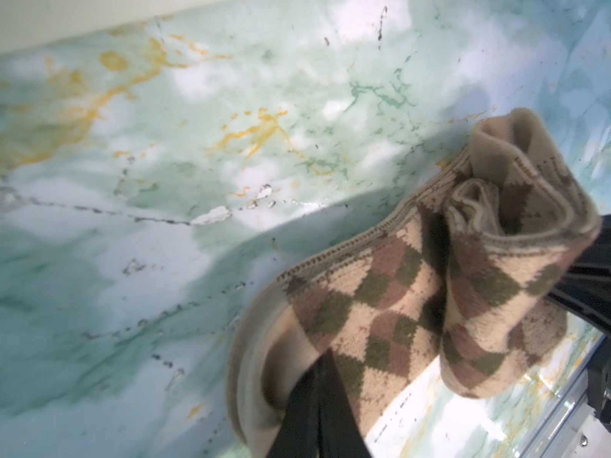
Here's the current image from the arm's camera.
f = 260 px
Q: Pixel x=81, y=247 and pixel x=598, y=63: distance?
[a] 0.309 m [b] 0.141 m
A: a
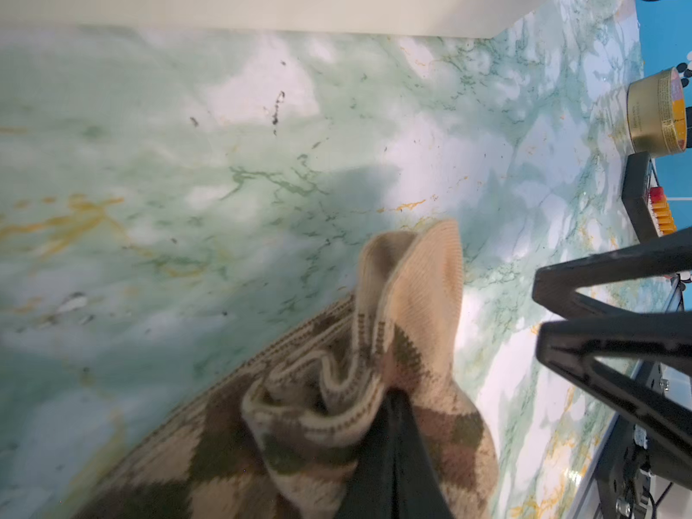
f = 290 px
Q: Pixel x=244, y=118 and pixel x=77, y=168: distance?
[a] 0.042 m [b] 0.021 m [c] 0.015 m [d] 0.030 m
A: a
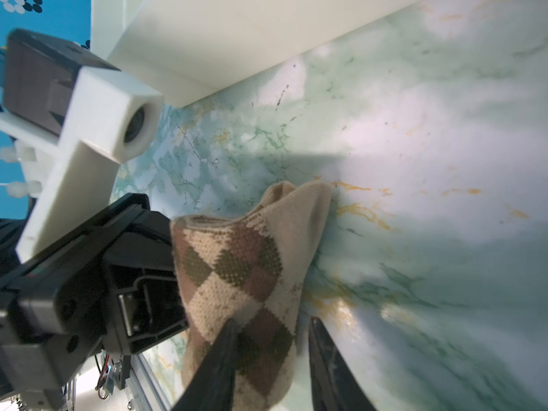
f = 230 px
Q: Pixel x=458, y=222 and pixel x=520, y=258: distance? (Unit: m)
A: 0.018 m
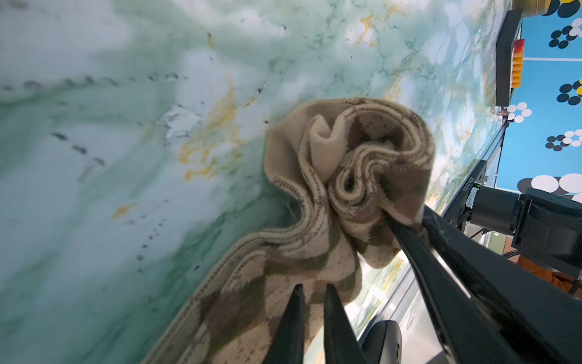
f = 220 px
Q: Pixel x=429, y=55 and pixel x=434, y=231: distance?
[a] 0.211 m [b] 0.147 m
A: b
